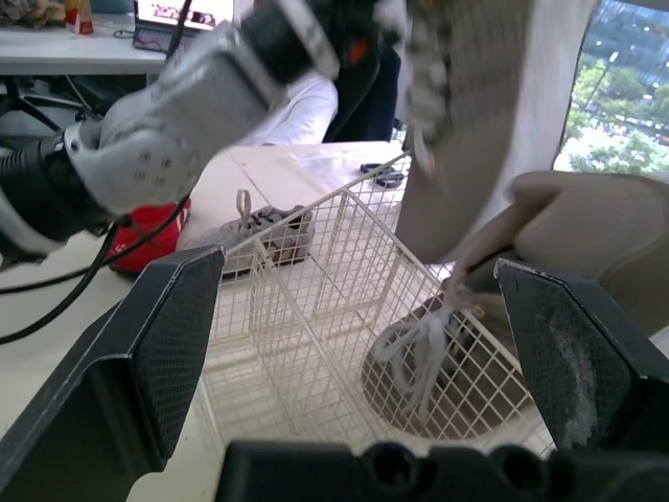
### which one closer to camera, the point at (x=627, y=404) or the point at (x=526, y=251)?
The point at (x=627, y=404)

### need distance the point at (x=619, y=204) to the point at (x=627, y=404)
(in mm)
Approx. 119 millimeters

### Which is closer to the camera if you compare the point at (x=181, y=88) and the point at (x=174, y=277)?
The point at (x=174, y=277)

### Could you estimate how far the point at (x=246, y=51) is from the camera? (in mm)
Approx. 214 millimeters

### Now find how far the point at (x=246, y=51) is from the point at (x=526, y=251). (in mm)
Approx. 168 millimeters

